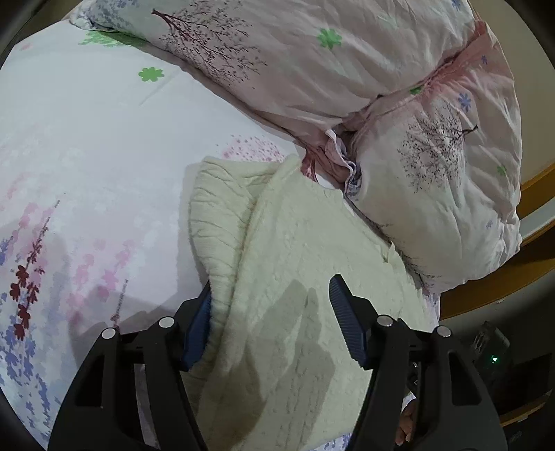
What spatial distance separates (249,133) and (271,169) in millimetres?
50

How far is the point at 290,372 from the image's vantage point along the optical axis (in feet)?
0.341

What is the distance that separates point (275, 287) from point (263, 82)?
0.175 m

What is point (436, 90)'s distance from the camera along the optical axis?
0.564 ft

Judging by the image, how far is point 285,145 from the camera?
0.743ft

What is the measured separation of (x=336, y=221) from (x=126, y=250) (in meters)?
0.186

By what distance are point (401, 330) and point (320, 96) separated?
0.207 meters

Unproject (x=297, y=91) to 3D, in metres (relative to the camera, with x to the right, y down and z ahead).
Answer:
(0.021, -0.129, 0.175)

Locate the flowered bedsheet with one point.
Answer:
(86, 146)

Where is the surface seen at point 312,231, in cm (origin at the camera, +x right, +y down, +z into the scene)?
(2.9, 0.4, 17.2)

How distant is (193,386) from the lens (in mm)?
77

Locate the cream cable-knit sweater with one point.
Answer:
(295, 263)

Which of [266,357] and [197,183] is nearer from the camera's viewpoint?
[266,357]

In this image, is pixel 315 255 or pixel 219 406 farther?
pixel 315 255

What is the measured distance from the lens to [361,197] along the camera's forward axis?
26.4 centimetres

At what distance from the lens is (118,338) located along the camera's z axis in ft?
0.190

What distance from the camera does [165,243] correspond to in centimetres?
10.6

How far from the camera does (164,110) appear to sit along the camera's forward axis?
13.2 centimetres

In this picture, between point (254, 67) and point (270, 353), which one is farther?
point (254, 67)
